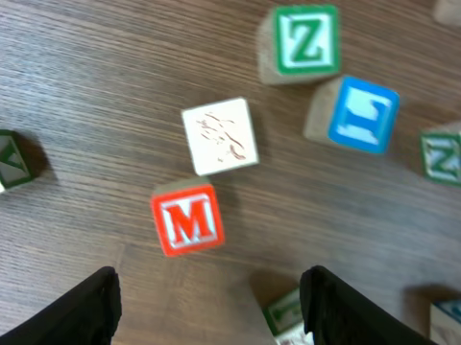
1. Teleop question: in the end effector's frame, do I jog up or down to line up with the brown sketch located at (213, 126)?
You'd move up.
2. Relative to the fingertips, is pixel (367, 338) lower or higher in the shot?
Pixel (367, 338) is lower in the shot.
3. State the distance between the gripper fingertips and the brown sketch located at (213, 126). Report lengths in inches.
Close to 2.9 inches.
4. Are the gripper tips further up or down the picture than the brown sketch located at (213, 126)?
The gripper tips are further down in the picture.
